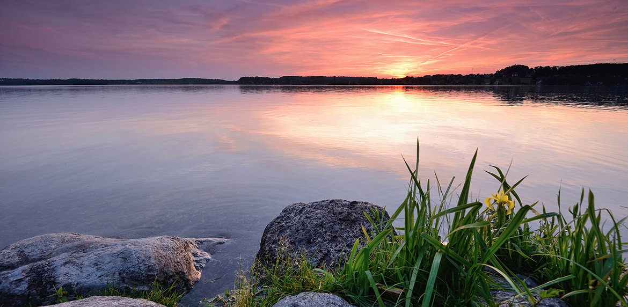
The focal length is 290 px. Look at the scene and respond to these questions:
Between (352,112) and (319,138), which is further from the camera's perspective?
(352,112)

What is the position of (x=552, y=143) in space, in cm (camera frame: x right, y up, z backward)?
(1005, 44, -1241)

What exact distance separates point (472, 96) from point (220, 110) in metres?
39.6

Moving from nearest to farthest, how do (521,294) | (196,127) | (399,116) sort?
(521,294), (196,127), (399,116)

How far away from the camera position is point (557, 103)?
3222cm

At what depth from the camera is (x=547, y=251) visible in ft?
7.88

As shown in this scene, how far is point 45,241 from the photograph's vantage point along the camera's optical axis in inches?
152

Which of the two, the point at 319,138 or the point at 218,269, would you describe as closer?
the point at 218,269

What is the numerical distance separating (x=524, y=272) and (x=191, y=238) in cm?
473

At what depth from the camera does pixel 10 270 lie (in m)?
3.38

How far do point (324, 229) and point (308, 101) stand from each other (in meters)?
35.4

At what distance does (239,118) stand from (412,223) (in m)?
20.4

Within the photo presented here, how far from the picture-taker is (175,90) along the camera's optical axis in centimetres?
7569

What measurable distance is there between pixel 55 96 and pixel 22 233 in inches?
2218

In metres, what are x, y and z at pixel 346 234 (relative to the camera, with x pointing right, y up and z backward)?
(0.43, -1.09, -3.93)

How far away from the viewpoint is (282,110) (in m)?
26.4

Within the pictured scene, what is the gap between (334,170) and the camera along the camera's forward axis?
29.6 feet

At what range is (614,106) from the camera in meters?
27.0

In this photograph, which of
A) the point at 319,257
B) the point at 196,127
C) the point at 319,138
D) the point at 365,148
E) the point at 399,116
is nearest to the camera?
the point at 319,257

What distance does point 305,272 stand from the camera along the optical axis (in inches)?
105

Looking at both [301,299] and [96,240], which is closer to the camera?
[301,299]

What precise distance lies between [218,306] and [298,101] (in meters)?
35.0

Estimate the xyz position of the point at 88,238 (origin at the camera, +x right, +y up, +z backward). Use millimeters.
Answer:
(-3183, -1192, -4152)
